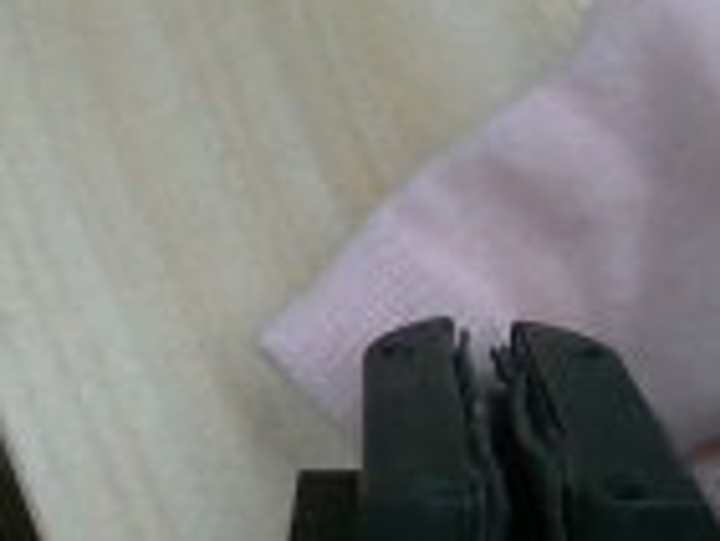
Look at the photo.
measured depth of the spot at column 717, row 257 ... 10.9 cm
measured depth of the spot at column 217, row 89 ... 13.1 cm
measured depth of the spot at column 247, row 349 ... 12.0 cm
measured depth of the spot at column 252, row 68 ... 13.2 cm
